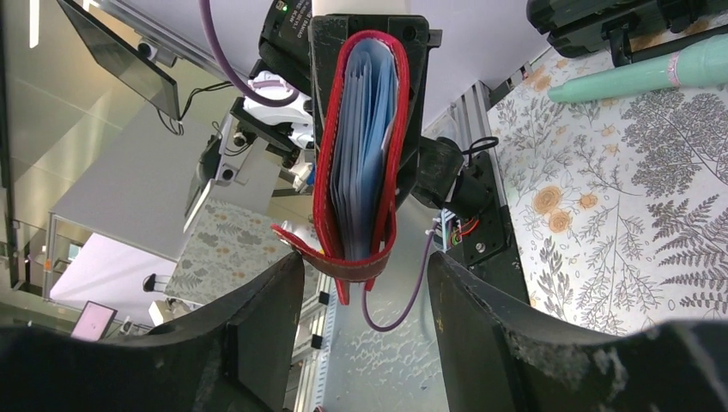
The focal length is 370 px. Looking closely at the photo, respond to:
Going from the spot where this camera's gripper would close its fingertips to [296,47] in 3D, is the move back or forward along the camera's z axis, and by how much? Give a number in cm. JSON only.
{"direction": "forward", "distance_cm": 13.6}

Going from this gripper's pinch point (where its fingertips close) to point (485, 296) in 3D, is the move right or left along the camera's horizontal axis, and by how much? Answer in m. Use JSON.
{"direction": "right", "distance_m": 0.030}

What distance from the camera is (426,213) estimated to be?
2.272 feet

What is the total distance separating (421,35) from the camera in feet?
0.666

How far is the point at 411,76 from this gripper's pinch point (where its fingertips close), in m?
0.111

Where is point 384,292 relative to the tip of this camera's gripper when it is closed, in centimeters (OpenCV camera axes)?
(3.2, 13.5, 54.7)

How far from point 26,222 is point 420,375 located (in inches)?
193.75

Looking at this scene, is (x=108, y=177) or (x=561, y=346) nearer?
(x=561, y=346)

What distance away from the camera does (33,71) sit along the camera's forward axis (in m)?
2.583

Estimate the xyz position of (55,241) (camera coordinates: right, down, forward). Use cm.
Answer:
(-219.0, 22.1, 257.5)

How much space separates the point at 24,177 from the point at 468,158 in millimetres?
4302

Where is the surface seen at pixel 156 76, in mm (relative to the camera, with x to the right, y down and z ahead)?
(-364, -230, 635)

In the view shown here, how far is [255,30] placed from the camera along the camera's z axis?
27.93 inches

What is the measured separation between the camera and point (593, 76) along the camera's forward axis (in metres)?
0.456

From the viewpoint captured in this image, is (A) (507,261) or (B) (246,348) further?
(A) (507,261)

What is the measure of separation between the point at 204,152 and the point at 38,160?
3592 mm

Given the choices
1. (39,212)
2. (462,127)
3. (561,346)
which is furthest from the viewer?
(39,212)

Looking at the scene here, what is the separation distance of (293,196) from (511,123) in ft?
7.944

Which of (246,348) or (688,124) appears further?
(688,124)

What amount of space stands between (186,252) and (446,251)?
1923mm

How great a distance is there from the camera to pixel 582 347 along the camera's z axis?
43mm

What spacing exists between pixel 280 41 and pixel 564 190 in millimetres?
372

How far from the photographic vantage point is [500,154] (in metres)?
0.593

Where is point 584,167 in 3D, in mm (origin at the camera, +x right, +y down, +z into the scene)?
(264, -52, 450)

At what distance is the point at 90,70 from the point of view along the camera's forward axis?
2576 millimetres

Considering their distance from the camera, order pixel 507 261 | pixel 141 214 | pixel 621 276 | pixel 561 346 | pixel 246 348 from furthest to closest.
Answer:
pixel 141 214 → pixel 507 261 → pixel 621 276 → pixel 246 348 → pixel 561 346

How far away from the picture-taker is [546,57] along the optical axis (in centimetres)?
61.2
